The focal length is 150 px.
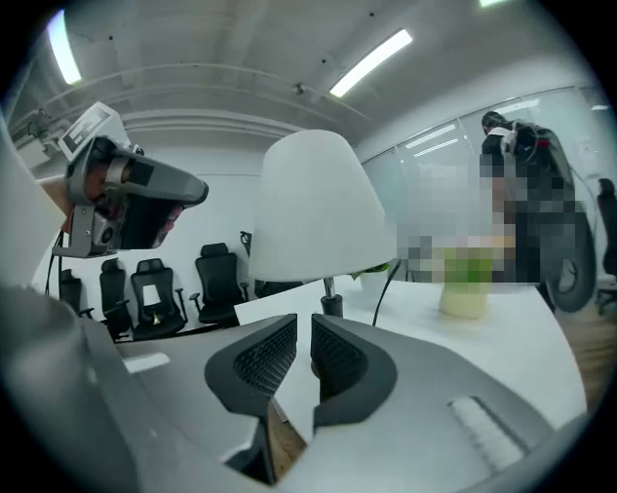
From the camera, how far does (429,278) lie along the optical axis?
1772mm

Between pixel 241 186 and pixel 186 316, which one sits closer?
pixel 186 316

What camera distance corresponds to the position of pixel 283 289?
154.5cm

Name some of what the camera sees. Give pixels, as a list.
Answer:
- shade (319, 216)

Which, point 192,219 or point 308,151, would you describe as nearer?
point 308,151

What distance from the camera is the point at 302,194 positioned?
0.15 meters

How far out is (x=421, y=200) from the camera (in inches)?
70.12

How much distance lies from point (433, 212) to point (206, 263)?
3021 mm

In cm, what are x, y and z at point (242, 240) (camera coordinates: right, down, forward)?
(-79.8, -7.5, 168.5)

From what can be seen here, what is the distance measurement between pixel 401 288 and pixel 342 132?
3.36m

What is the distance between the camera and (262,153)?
2122 mm

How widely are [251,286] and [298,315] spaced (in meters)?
1.67

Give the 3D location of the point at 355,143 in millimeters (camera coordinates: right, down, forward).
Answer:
(925, -2030, 2483)

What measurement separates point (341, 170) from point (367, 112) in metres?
3.18

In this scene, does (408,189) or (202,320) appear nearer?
(202,320)

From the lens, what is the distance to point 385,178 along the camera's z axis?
2.20 metres

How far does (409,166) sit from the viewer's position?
5.929ft

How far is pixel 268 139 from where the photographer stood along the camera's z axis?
2191 mm
